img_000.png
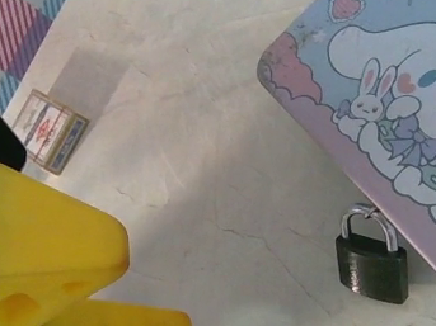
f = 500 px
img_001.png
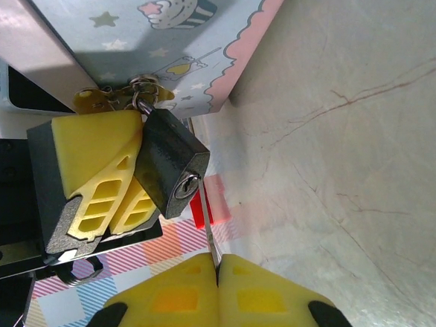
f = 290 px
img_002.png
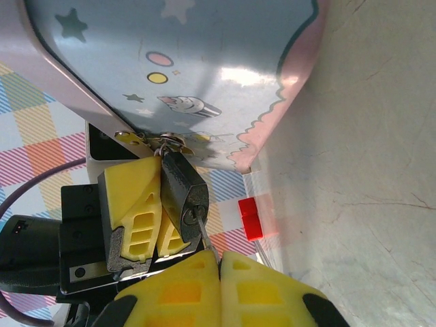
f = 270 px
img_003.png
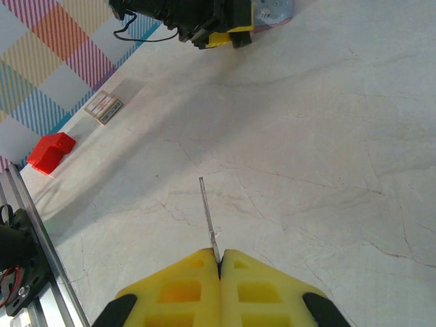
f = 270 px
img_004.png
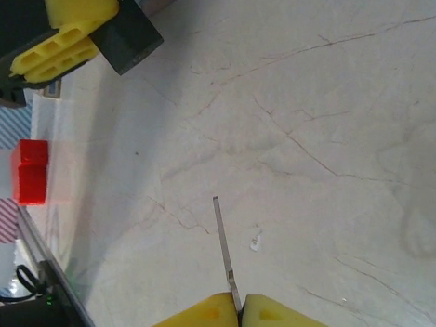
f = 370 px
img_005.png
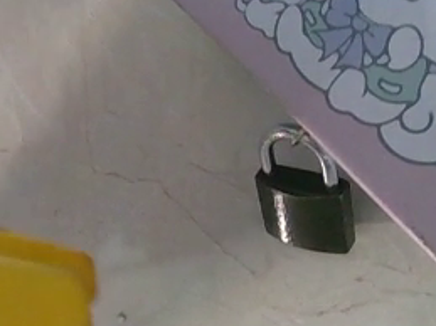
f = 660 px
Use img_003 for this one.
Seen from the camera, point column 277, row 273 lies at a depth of 0.074m.
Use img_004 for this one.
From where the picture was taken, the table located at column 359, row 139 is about 0.130m away.
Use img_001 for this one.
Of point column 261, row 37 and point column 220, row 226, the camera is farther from point column 220, row 226.
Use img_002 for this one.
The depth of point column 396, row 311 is 0.131m.
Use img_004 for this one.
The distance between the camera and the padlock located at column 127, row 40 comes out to 0.199m.
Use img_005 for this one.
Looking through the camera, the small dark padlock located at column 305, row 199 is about 0.225m away.
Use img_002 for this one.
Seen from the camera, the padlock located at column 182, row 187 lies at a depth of 0.109m.
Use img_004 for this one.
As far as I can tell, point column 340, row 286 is 0.134m from the camera.
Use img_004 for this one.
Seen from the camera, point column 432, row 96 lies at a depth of 0.110m.
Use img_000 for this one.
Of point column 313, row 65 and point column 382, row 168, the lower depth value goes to point column 382, row 168.
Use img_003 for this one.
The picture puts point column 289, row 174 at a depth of 0.283m.
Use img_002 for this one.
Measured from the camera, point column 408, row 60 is 0.088m away.
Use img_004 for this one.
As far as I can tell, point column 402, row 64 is 0.118m from the camera.
